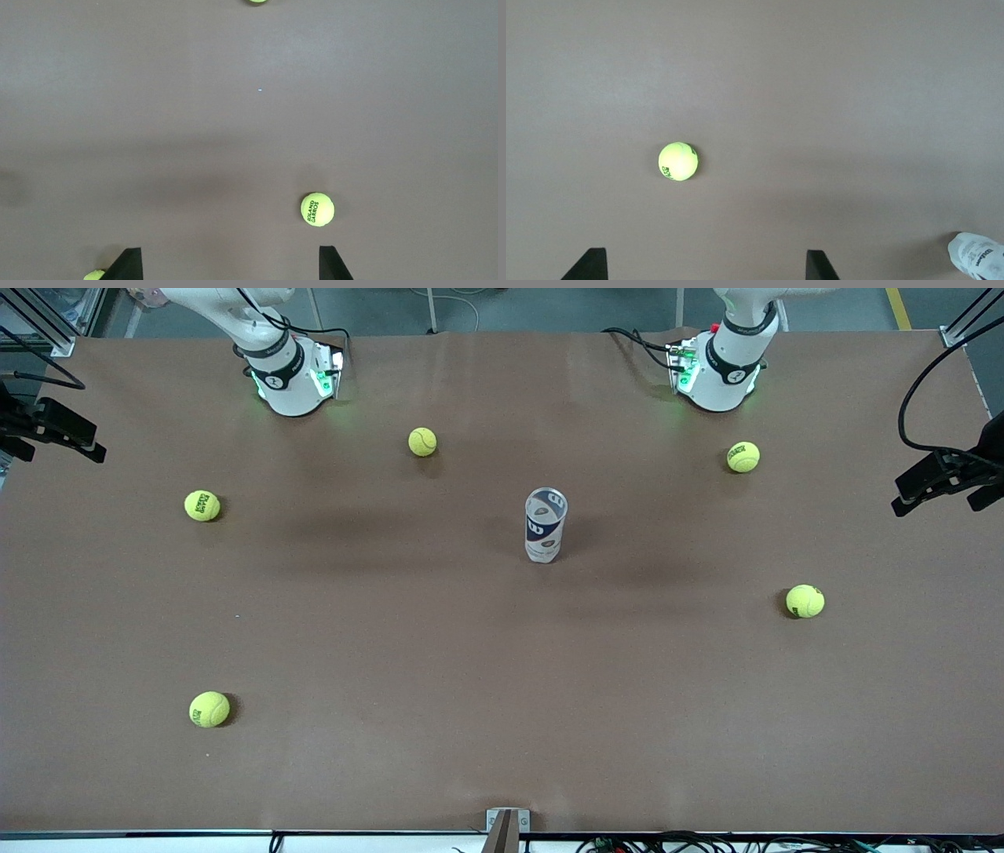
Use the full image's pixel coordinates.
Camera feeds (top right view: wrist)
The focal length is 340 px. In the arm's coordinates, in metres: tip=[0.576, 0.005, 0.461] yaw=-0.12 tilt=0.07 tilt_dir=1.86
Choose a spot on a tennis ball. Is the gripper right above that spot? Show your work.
Tennis ball: pixel (678, 160)
Going straight down, the gripper lands at: (729, 167)
Offset right in the image: about -0.086 m
Offset up in the image: about 0.019 m
Image right, in the arm's axes = (cos(yaw), sin(yaw)) = (cos(-0.12), sin(-0.12)) = (0.993, -0.120)
Image up, in the arm's axes = (-sin(yaw), cos(yaw)) = (0.120, 0.993)
Move = offset right * image right + offset up * image up = -0.086 * (0.993, -0.120) + 0.019 * (0.120, 0.993) = (-0.083, 0.029) m
New position = tip + move = (0.576, 0.005) + (-0.083, 0.029) = (0.493, 0.034) m
Distance to move = sqrt((-0.083)^2 + 0.029^2) = 0.088 m
Lined up (within 0.02 m)? 0.088 >= 0.02, so no
